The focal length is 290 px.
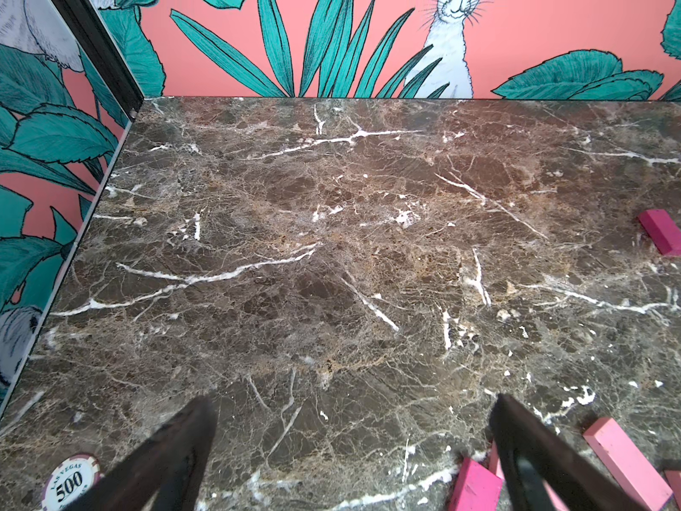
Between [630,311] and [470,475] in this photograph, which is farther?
[630,311]

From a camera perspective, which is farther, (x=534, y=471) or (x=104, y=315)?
(x=104, y=315)

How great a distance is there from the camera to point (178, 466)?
8.1cm

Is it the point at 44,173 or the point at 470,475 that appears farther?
the point at 44,173

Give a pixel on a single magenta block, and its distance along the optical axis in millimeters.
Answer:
(664,231), 360 millimeters

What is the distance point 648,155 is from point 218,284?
686mm

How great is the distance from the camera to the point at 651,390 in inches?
11.32

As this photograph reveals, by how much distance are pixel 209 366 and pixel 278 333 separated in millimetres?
71

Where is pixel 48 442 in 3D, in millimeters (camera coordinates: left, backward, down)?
(250, -260, 150)

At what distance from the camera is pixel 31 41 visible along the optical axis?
0.353 metres

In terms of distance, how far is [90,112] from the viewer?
1.432 feet

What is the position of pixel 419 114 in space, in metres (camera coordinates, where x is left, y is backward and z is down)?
(-0.137, -0.483, -0.228)

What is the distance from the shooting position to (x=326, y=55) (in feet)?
1.553

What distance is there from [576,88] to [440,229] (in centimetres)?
46.0

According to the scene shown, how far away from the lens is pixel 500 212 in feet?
1.275

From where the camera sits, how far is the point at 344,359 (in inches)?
11.68

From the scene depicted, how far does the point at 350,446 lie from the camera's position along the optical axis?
262 millimetres

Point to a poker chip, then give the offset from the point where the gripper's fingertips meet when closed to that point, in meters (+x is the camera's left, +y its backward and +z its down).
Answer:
(71, 480), offset (0.223, -0.151, 0.124)

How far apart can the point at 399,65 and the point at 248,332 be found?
472 mm
